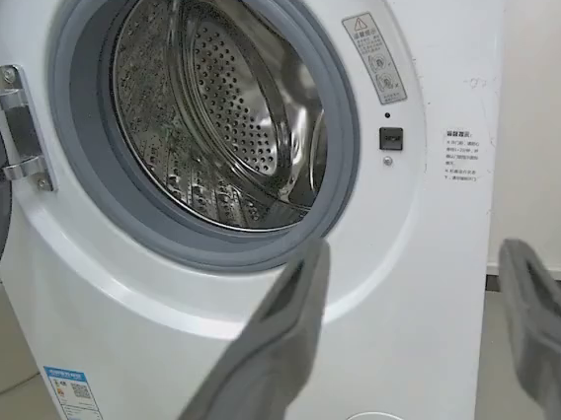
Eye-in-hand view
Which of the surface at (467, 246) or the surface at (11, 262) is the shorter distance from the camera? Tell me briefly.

The surface at (467, 246) is nearer the lens.

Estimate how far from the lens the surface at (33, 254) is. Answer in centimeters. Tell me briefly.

66.5 cm, roughly.

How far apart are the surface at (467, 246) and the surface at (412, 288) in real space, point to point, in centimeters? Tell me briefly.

That's roughly 7.6 cm.

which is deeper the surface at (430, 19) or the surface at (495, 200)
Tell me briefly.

The surface at (495, 200), I'd say.

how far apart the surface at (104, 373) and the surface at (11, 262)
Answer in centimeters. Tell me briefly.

Looks like 18.1 cm.

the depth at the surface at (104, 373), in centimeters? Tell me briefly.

Roughly 71.4 cm from the viewpoint.

